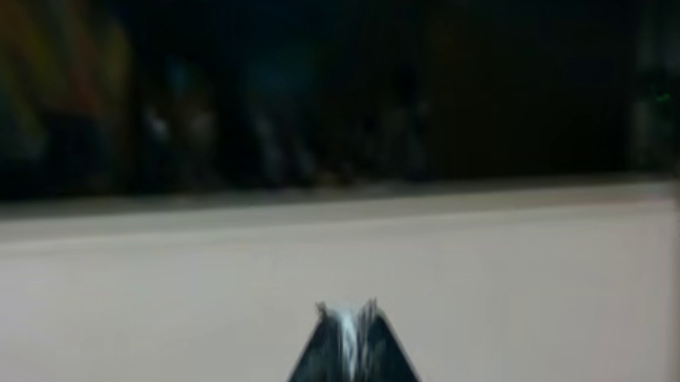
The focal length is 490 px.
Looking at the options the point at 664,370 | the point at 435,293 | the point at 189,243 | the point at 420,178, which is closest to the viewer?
the point at 189,243

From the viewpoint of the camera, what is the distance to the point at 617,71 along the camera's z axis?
60.5 cm

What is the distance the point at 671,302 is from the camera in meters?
0.625

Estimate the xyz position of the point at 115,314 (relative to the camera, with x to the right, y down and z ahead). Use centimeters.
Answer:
(-22.2, 12.3, 48.9)

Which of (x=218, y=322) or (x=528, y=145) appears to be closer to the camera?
(x=218, y=322)

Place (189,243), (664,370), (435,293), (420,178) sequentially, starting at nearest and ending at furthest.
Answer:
(189,243) → (435,293) → (420,178) → (664,370)

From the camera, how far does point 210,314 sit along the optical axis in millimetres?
509

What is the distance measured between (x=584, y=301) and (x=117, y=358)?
21.00 inches

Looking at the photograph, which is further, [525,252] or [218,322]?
[525,252]

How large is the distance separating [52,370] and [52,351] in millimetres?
20

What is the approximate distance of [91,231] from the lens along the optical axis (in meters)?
0.484

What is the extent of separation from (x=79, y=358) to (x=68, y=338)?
0.074 feet

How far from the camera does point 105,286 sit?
483mm

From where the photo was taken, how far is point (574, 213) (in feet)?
1.902

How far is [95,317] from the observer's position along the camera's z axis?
0.485 meters

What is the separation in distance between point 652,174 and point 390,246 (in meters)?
0.368

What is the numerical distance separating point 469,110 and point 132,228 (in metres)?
0.402

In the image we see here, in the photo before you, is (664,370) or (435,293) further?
(664,370)

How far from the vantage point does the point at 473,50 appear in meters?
0.583

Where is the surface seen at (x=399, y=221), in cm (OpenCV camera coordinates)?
(6.6, 3.3, 53.8)

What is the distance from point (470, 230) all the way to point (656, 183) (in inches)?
10.83

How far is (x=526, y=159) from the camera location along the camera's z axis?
610 mm

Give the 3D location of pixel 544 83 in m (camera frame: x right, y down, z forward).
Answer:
(0.253, -0.132, 0.598)
